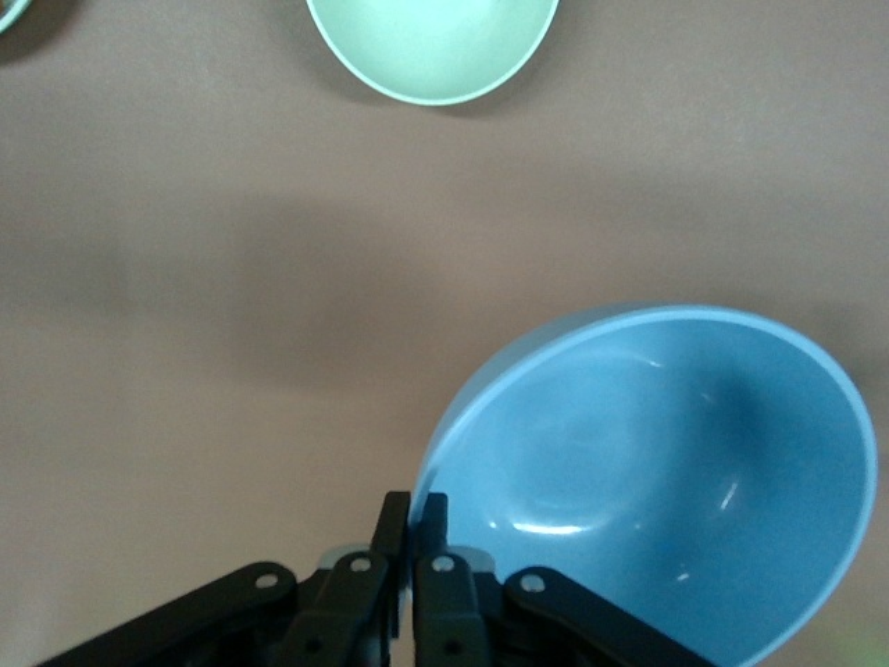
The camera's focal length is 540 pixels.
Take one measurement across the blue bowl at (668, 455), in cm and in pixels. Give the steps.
Actual size ≈ 12.0 cm
Opposite edges: (466, 384), (861, 538)
Size in pixels = sqrt((861 - 466)^2 + (538 - 384)^2) = 424 px
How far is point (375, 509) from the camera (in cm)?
46.9
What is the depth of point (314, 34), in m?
0.33
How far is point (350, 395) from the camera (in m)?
0.42
